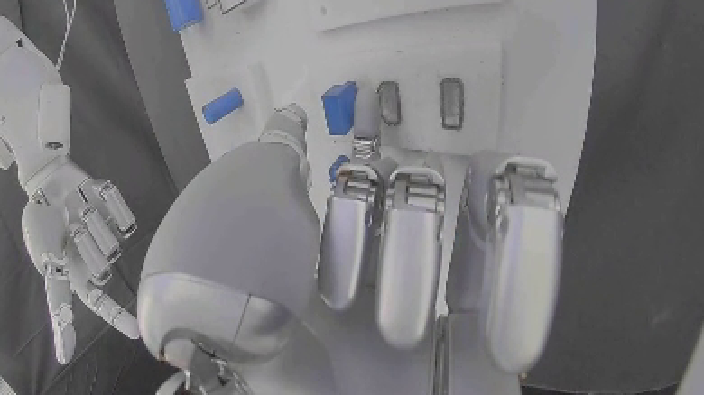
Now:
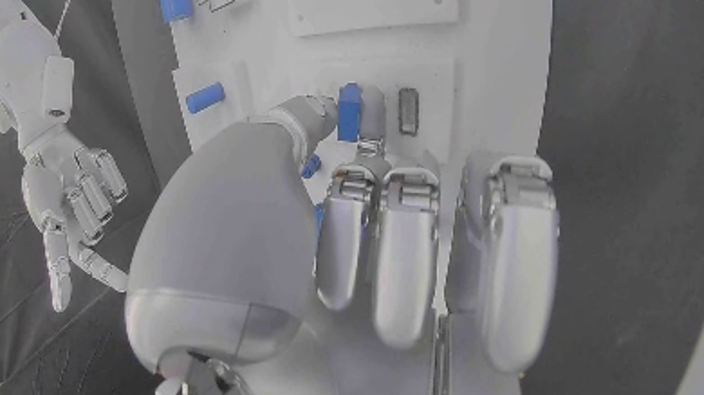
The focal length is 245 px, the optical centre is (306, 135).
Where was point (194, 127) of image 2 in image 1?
[211, 138]
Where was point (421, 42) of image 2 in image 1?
[462, 26]
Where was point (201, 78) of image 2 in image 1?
[216, 85]
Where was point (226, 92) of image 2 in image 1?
[244, 98]
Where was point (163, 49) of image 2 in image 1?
[174, 59]
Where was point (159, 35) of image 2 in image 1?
[169, 45]
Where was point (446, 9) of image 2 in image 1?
out of view
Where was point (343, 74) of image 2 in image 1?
[375, 68]
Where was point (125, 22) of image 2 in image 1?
[133, 36]
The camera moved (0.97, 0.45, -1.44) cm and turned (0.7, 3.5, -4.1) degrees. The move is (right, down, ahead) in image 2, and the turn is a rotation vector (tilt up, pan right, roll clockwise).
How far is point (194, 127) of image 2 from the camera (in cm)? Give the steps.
Same point in image 1: (211, 138)
Lens distortion: too large to triangulate
Depth by eye ≈ 29.6 cm
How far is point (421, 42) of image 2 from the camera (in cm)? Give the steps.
Same point in image 1: (462, 26)
Lens distortion: too large to triangulate
Depth by eye ≈ 11.6 cm
